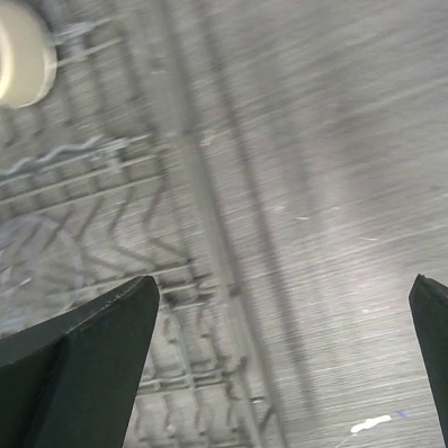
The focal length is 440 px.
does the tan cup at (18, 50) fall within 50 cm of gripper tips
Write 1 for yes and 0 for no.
1
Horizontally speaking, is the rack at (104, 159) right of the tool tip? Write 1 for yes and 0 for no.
0
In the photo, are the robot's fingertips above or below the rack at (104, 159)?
The robot's fingertips appear below the rack at (104, 159) in the photo.
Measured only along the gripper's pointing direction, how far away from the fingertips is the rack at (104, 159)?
Roughly 17.9 cm ahead of the tips.
